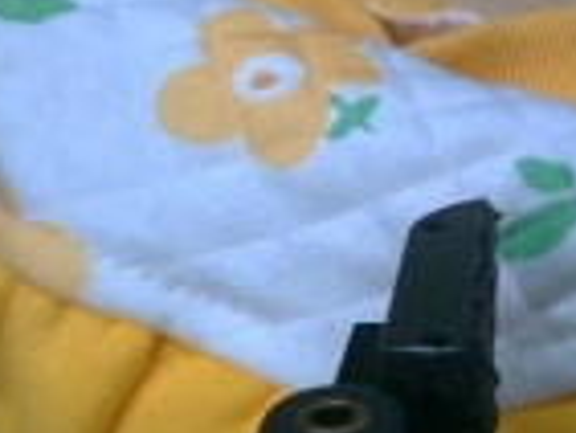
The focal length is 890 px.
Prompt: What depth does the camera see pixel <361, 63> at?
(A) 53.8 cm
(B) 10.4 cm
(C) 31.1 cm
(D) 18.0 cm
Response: B

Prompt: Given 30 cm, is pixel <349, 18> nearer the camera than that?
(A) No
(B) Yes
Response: B

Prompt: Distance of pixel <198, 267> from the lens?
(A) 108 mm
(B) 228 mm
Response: A

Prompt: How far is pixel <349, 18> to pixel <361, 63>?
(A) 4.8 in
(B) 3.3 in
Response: B

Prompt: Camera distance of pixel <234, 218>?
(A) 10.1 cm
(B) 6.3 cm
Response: A

